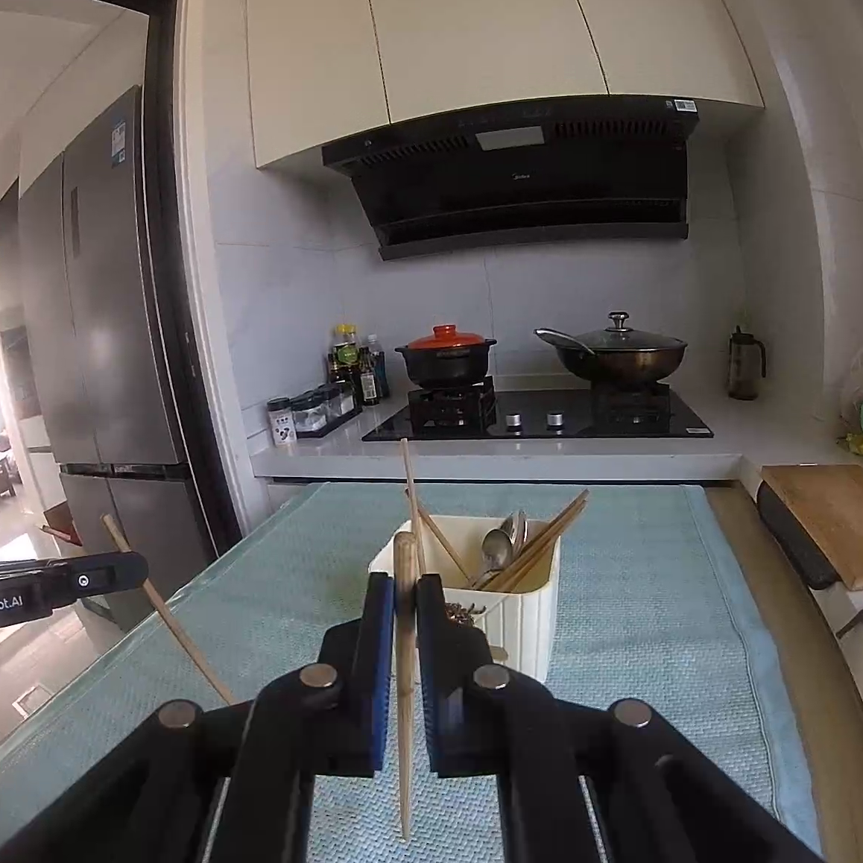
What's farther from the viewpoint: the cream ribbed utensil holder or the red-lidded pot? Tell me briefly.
The red-lidded pot sits farther back.
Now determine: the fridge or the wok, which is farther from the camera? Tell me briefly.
The fridge, by depth.
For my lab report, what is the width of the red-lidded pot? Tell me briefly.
Approximately 206 mm.
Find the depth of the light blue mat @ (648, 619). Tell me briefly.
I'd say 433 mm.
